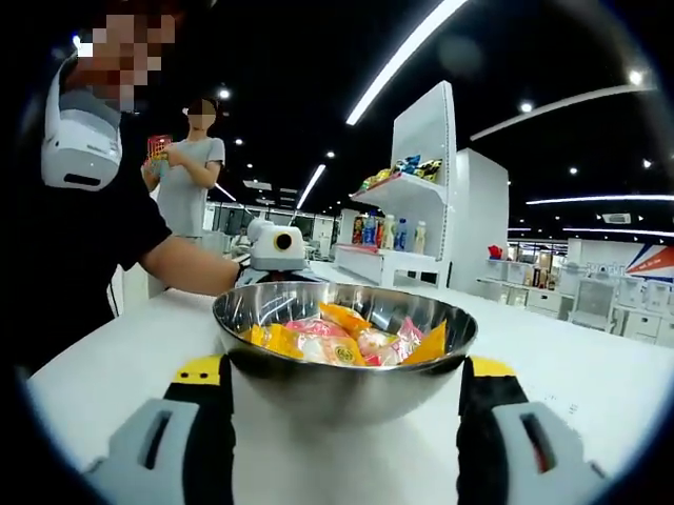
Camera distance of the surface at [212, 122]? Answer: 109.7 cm
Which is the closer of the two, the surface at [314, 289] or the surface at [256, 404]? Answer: the surface at [256, 404]
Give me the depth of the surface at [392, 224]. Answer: 108.4 cm
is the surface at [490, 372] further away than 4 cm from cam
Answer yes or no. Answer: yes
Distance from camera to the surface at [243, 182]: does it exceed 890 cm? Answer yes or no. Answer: no
